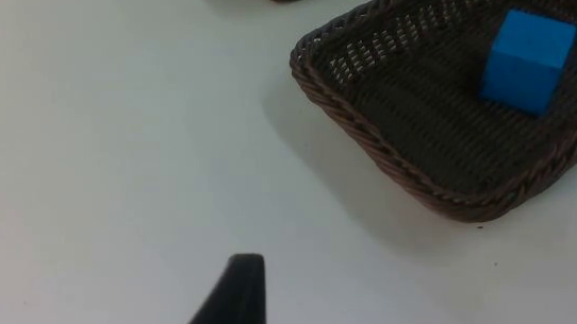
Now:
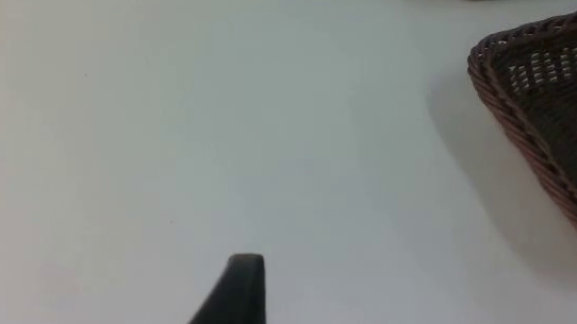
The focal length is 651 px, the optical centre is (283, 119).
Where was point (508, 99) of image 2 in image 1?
[333, 94]
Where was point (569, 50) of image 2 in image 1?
[378, 34]
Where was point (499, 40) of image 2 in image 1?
[314, 39]
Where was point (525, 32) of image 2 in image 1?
[335, 26]
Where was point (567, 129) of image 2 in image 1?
[394, 107]
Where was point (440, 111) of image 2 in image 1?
[278, 117]
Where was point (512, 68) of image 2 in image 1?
[332, 62]
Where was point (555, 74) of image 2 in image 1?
[372, 59]
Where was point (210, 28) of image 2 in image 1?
[25, 85]
